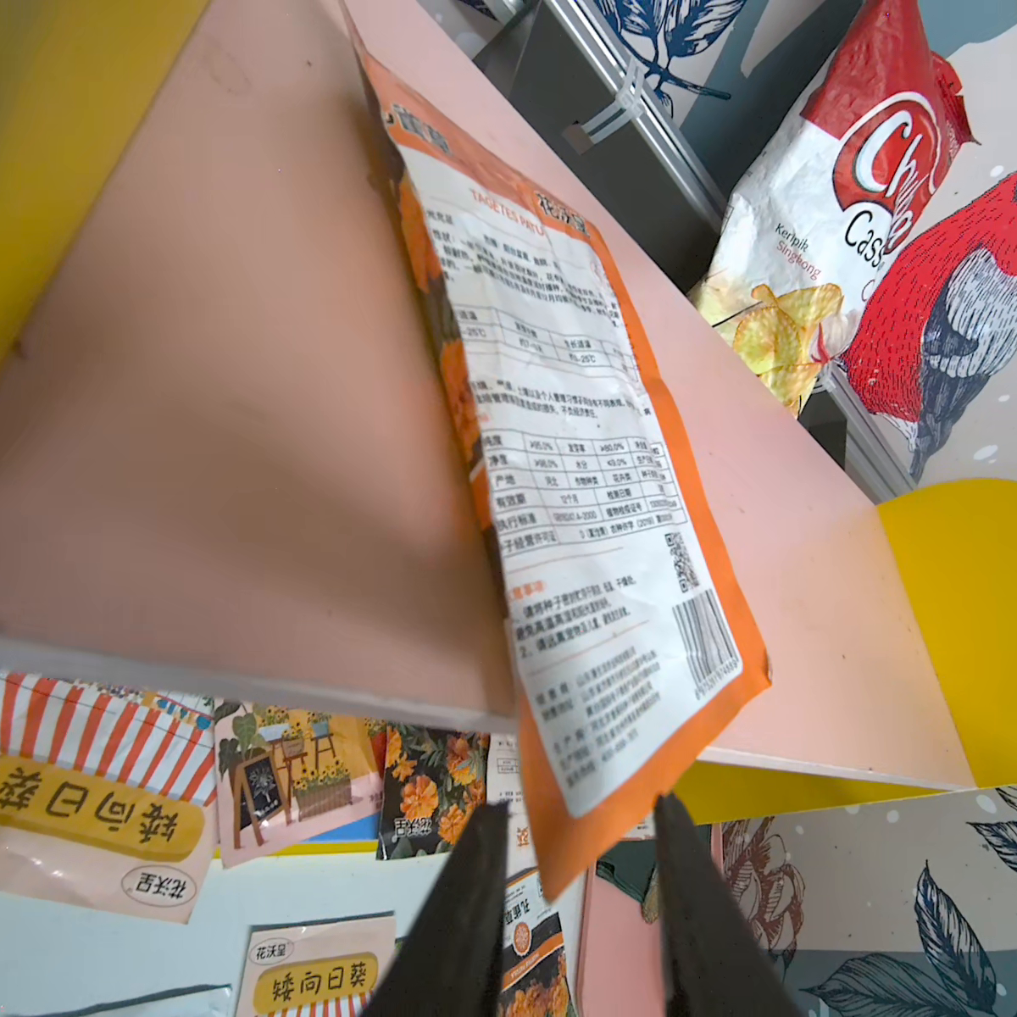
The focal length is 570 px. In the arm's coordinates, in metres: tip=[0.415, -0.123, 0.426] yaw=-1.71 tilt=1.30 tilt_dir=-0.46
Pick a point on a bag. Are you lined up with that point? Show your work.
Bag: pixel (830, 199)
Spot straight below the gripper: (578, 820)
Gap right in the picture ≈ 0.120 m
Gap up in the picture ≈ 0.292 m
Picture right, in the arm's axes = (cos(yaw), sin(yaw)) = (cos(-1.71), sin(-1.71)) = (-0.139, -0.990)
Picture up, in the arm's axes = (-sin(yaw), cos(yaw)) = (0.990, -0.139)
Move = gap right · picture right + gap up · picture up = 0.120 · (-0.139, -0.990) + 0.292 · (0.990, -0.139) = (0.272, -0.159) m
Target = tip + move = (0.415, -0.123) + (0.272, -0.159) = (0.687, -0.282) m
Length of the move = √(0.272² + (-0.159)²) = 0.315 m
Lined up (within 0.02 m)? 0.315 ≥ 0.02, so no
